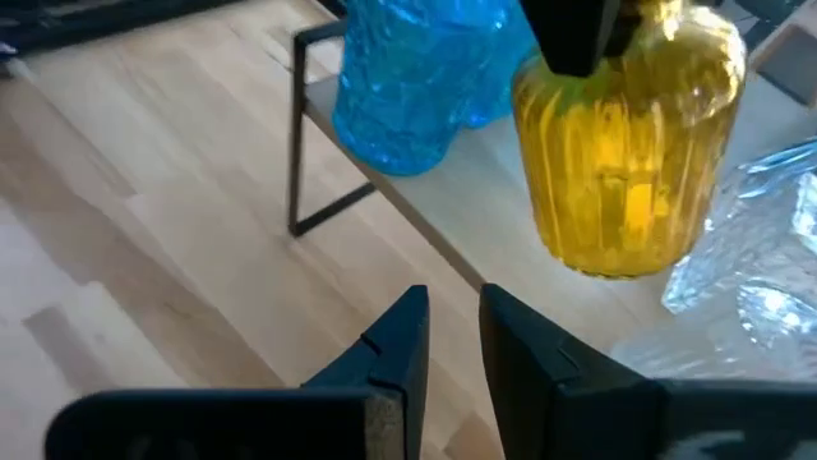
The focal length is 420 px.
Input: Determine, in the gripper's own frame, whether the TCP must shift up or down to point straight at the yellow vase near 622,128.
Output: Up
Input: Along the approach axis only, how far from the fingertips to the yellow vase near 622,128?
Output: 0.9 cm
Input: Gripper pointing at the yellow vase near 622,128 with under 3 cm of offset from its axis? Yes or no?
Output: No
